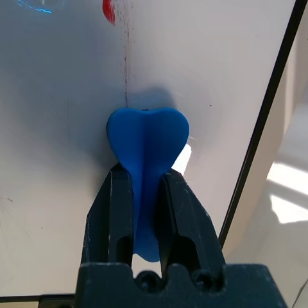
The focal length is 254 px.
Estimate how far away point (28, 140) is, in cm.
12.1
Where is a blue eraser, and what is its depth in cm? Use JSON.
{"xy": [148, 138], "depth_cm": 10.7}
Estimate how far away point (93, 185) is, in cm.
14.4
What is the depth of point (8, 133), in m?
0.117
